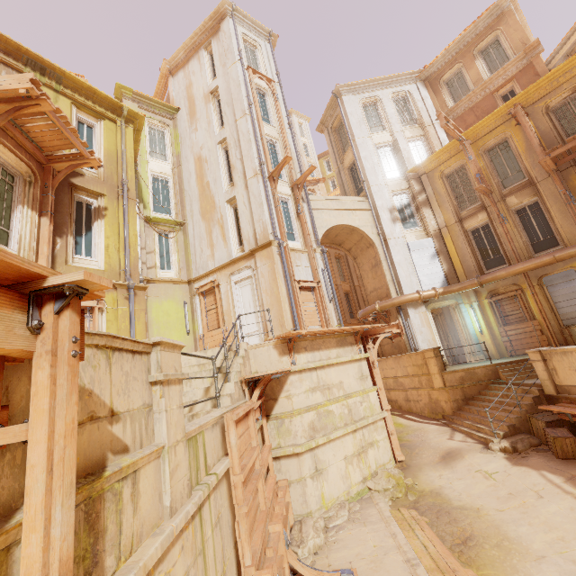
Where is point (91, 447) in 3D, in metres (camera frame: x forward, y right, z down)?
(2.04, -1.40, 1.13)

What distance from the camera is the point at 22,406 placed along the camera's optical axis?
1.62 m

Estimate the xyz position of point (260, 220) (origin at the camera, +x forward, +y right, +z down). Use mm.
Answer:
(13734, -1309, -3198)

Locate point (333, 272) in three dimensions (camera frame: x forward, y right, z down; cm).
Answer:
(2802, 442, -153)

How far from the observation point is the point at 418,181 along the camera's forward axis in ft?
61.5

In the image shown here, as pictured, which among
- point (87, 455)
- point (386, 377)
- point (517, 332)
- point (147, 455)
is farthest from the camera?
point (386, 377)

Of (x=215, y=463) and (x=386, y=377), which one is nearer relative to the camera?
(x=215, y=463)

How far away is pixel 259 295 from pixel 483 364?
11.3 meters

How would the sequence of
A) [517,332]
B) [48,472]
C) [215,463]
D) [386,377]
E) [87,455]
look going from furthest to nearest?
[386,377] > [517,332] > [215,463] > [87,455] > [48,472]

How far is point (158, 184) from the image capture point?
687 inches

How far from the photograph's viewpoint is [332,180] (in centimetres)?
4797

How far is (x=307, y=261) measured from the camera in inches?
572

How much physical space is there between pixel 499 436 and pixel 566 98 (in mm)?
15769

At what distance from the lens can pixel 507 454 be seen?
9211 mm

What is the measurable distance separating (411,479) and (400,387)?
7.26 m

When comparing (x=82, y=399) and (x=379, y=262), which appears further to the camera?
(x=379, y=262)

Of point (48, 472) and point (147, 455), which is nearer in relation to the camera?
point (48, 472)

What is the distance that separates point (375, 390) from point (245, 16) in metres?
23.0

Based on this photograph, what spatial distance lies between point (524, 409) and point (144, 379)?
12328 millimetres

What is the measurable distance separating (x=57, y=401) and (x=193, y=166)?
18612 millimetres

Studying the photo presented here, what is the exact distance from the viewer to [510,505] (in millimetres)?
7270

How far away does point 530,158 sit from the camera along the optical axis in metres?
14.5

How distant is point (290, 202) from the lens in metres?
15.7
